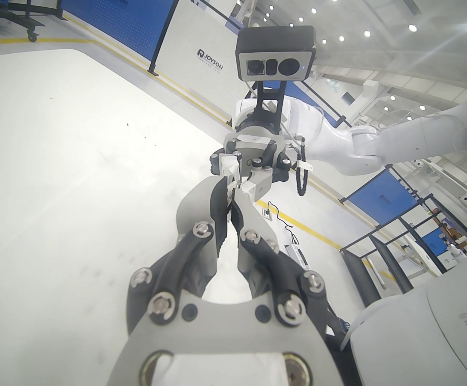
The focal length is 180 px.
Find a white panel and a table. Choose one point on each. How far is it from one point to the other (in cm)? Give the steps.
White panel: at (209, 62), depth ≈ 240.6 cm
Table: at (72, 146), depth ≈ 25.8 cm
Offset in the image plane ≈ 176.9 cm
Depth offset = 240.6 - 25.8 = 214.8 cm
Straight-line distance = √(offset in the image plane² + depth offset²) = √(176.9² + 214.8²) = 278.3 cm
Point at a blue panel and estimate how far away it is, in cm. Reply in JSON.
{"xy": [382, 198], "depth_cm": 353.7}
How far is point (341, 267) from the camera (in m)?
1.866
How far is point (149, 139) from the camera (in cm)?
38.7
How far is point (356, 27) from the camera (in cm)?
368.2
